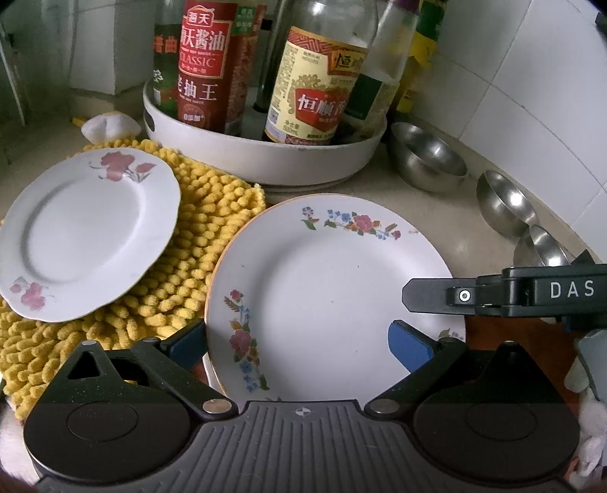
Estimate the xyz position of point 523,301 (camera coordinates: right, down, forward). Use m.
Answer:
(0.079, 0.016, 0.079)

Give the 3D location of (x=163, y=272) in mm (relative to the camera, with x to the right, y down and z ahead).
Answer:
(-90, 10, 167)

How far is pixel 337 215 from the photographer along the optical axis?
18.8cm

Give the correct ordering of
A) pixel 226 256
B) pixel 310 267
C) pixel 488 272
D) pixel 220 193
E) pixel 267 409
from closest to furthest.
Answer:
pixel 267 409
pixel 226 256
pixel 310 267
pixel 220 193
pixel 488 272

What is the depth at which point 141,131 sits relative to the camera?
10.15 inches

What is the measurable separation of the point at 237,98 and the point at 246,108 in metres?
0.13

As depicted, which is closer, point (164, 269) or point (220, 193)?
point (164, 269)

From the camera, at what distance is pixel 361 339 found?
16.5 cm

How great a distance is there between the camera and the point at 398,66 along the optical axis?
0.693ft

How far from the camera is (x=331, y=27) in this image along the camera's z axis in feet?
0.46

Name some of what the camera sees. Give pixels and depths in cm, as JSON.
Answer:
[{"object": "nubby yellow chenille mat", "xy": [213, 212], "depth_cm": 20.5}]

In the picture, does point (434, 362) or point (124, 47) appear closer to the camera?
point (434, 362)

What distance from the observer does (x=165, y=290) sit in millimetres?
158

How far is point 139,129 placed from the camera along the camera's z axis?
0.782ft

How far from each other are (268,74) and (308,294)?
257mm

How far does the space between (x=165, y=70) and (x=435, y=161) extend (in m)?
0.34

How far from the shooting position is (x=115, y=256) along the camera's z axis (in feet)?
0.53

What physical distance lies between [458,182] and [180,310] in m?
0.32
